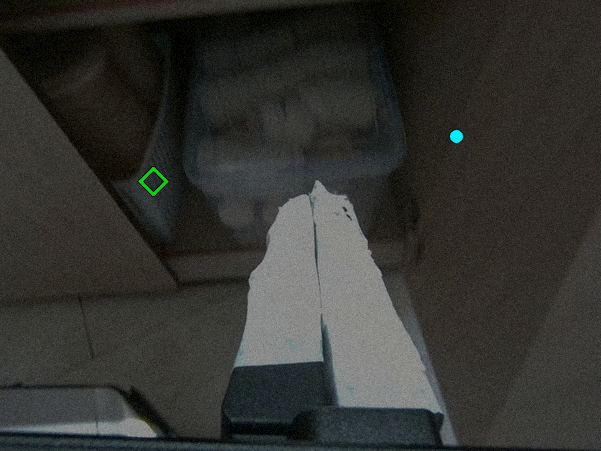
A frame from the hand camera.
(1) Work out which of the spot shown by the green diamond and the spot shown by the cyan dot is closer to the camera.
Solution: The spot shown by the cyan dot
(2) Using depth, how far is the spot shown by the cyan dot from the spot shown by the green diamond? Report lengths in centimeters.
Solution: 44.0 cm
